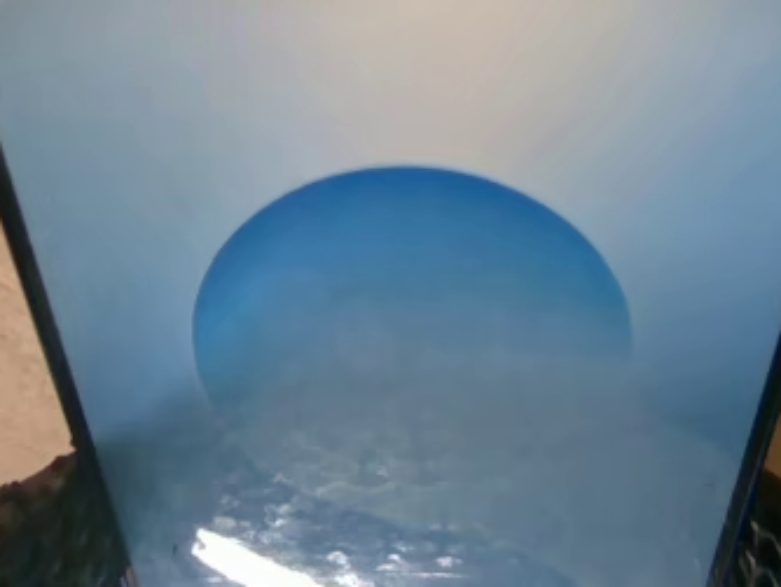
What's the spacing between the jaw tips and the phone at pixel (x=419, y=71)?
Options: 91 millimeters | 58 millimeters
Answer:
58 millimeters
